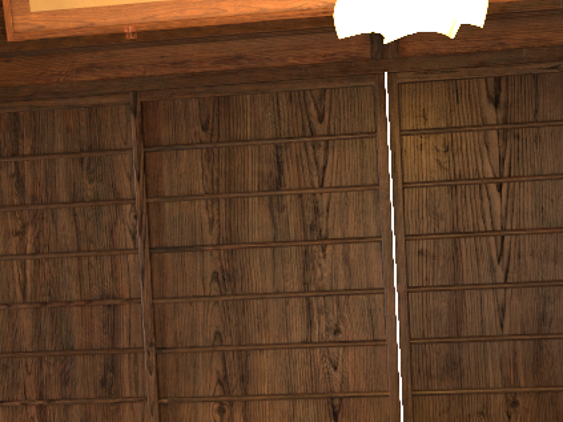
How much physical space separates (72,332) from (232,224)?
30.3 inches

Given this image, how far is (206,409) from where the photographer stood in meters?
4.46

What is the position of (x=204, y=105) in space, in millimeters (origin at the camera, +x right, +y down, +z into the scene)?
(-291, -394, 4461)

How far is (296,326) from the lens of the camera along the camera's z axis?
14.5 feet

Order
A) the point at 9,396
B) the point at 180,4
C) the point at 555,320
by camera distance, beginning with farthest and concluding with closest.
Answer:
the point at 9,396 → the point at 555,320 → the point at 180,4

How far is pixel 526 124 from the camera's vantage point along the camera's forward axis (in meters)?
4.30

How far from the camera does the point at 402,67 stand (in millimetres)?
4345

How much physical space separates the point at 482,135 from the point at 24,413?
2063 mm

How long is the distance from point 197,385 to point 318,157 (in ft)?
3.21

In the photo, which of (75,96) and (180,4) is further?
(75,96)

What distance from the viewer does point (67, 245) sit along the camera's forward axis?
4574 millimetres

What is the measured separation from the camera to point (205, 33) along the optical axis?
3.26 metres

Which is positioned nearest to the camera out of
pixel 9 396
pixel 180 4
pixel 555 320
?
pixel 180 4

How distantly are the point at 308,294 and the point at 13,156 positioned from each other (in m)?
1.27

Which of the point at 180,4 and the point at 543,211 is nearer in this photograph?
the point at 180,4

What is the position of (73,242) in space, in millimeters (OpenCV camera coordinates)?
(-809, 125, 4568)

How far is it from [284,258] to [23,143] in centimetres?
112

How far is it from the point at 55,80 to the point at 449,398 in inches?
75.2

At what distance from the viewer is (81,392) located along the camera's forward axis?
457cm

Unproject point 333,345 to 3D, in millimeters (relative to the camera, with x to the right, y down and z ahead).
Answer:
(193, 502, 4389)

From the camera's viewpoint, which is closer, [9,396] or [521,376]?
[521,376]

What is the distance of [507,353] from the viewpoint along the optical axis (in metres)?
4.33

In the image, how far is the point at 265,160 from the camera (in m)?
4.43
